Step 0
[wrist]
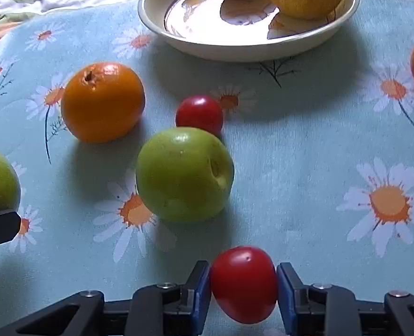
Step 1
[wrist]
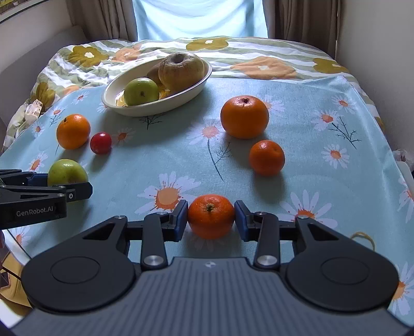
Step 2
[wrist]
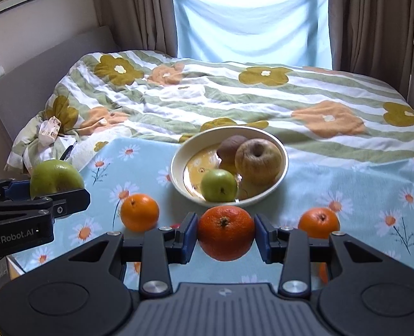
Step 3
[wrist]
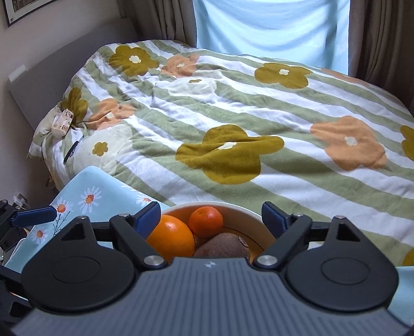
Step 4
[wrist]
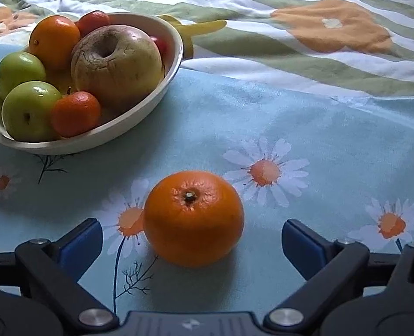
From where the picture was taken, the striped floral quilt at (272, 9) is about 29 inches away.
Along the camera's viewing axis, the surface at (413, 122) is 10 inches out.
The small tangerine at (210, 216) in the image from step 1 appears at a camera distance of 5 inches.
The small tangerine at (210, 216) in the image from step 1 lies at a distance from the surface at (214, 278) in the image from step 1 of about 3 inches.
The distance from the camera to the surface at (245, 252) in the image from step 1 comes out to 6 inches.
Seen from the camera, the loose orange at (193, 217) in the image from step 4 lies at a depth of 7 inches.
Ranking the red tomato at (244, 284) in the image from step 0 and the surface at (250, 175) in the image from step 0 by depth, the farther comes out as the surface at (250, 175) in the image from step 0.
